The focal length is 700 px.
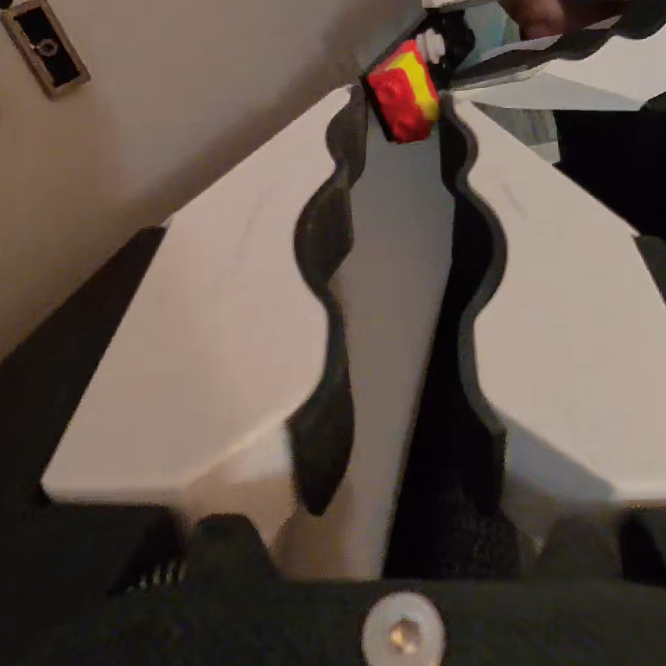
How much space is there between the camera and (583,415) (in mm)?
72

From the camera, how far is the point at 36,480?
2.89 inches

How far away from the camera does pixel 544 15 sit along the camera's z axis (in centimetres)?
22.5

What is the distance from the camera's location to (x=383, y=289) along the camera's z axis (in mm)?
235

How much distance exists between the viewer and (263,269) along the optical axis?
0.090 m

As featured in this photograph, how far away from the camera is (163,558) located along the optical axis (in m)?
0.071

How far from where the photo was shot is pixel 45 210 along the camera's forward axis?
122 mm

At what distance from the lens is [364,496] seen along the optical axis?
214 millimetres

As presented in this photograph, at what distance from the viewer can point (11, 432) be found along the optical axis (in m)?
0.077

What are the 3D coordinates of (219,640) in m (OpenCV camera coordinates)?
(-0.007, 0.021, 0.058)
